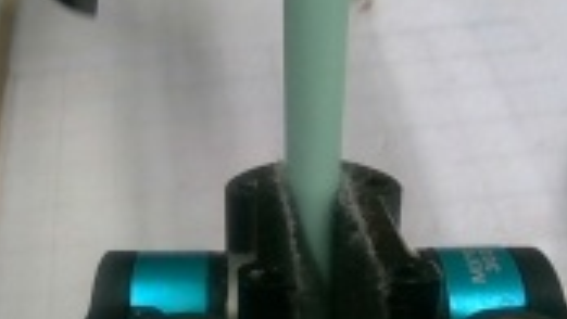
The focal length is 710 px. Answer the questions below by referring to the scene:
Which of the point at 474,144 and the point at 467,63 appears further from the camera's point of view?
the point at 467,63

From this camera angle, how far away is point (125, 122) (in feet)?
0.986

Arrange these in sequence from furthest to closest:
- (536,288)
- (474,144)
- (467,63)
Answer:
(467,63) > (474,144) > (536,288)

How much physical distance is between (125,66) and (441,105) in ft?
0.463

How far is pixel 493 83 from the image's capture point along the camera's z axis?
12.37 inches

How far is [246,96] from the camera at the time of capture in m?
0.310

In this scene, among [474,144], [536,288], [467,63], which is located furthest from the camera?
[467,63]

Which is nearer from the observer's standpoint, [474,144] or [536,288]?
[536,288]

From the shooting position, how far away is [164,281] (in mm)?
82

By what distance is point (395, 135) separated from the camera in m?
0.294

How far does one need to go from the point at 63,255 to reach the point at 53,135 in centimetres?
6.3

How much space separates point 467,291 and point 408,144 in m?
0.217

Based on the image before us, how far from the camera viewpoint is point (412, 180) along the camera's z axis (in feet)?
0.915

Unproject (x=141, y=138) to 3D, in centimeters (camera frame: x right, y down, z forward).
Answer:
(-6.0, -0.9, 29.4)

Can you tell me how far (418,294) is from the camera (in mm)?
74

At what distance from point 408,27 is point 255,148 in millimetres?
102

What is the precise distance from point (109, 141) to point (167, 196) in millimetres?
40

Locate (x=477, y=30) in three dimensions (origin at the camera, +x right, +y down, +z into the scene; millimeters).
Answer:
(88, -59, 337)

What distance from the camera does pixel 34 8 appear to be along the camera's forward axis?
352 millimetres

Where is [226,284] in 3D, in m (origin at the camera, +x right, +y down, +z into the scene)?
(-0.007, 0.015, 0.081)

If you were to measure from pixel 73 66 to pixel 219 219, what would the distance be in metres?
0.113

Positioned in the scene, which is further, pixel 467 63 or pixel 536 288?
pixel 467 63

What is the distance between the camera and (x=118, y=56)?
327 mm
